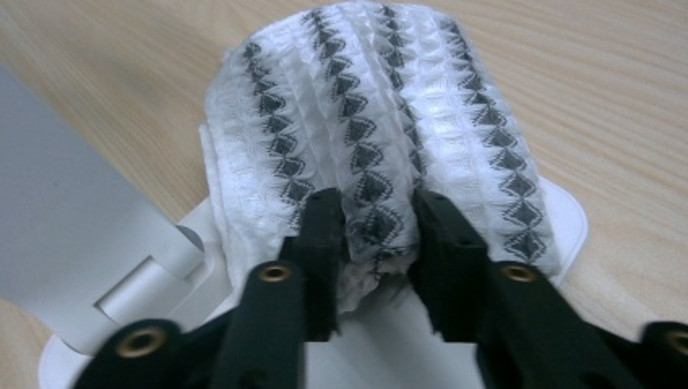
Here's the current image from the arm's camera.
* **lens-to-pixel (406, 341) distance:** 4 inches
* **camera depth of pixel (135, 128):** 7 inches
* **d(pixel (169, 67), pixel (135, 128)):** 2 inches
